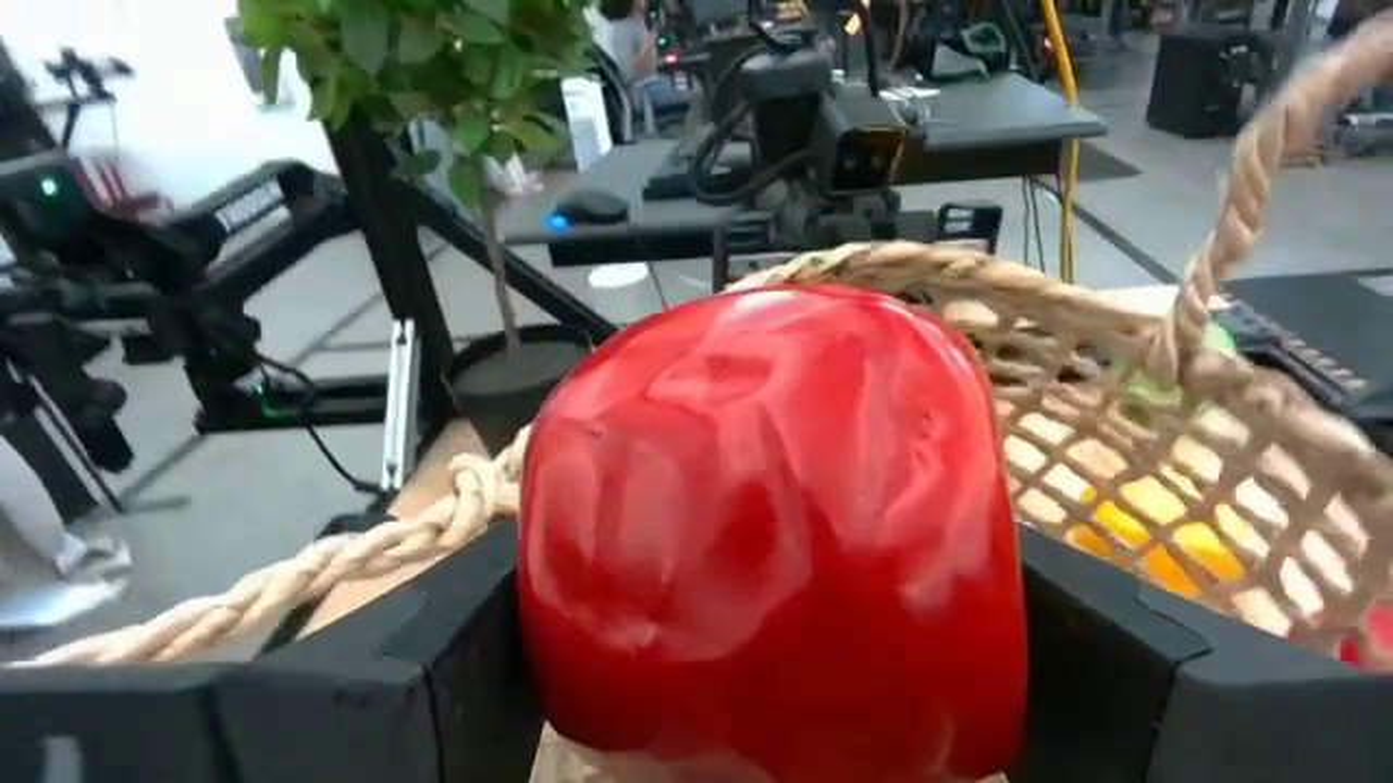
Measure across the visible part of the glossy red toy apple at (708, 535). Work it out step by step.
True size ≈ 5.2 cm
Edge pixels: (521, 535), (1015, 535)
Apparent size = 1015 - 521 = 494 px
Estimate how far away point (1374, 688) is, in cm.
4.4
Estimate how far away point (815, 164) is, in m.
0.442
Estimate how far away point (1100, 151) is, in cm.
404.1
